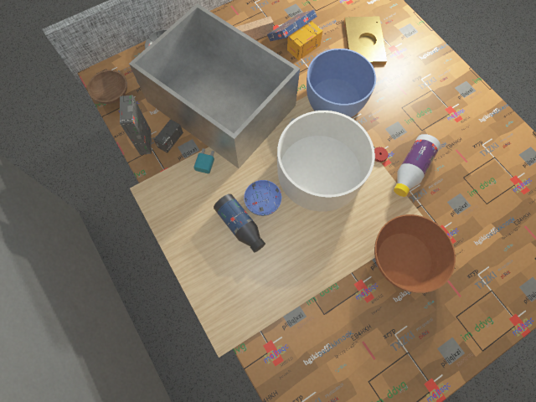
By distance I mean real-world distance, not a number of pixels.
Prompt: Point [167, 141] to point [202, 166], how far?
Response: 9.7 cm

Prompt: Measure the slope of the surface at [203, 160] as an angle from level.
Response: 1 degree

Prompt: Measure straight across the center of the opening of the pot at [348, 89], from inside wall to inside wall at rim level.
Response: 14.7 cm

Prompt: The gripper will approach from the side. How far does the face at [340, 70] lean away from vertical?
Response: 15 degrees

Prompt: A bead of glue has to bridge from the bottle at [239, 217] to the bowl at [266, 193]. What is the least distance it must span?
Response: 0.8 cm

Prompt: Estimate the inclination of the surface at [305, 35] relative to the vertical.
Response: 89 degrees

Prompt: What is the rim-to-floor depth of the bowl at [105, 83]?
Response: 2.8 cm

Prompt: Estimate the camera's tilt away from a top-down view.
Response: 21 degrees

